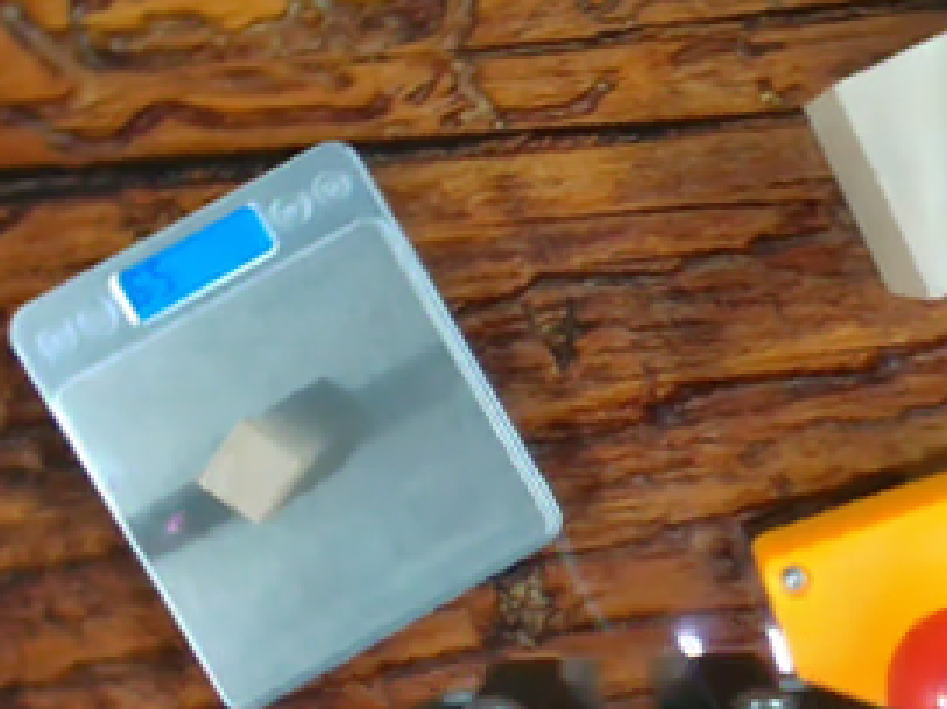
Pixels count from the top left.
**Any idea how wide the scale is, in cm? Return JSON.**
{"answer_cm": 10.3}

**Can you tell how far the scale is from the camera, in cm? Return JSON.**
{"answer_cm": 42.1}

